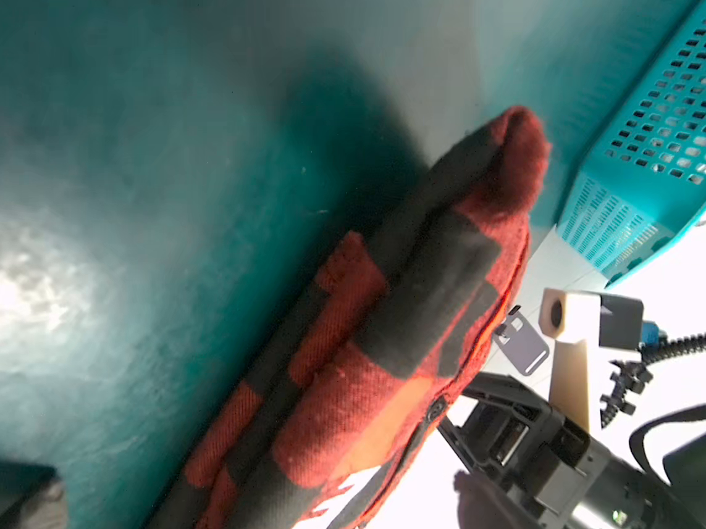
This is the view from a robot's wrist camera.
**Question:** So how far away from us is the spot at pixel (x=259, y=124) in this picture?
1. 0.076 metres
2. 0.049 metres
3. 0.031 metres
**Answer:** 1

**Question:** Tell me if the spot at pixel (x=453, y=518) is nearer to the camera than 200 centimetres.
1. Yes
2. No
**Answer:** 1

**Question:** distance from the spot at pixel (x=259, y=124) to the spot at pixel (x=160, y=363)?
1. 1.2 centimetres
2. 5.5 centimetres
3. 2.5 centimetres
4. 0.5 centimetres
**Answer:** 2

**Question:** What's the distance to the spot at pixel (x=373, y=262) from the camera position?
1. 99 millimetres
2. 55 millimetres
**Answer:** 1

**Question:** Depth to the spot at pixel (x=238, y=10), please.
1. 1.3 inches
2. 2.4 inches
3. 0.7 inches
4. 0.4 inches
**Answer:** 2

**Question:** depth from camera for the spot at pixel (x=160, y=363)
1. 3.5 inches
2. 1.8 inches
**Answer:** 1

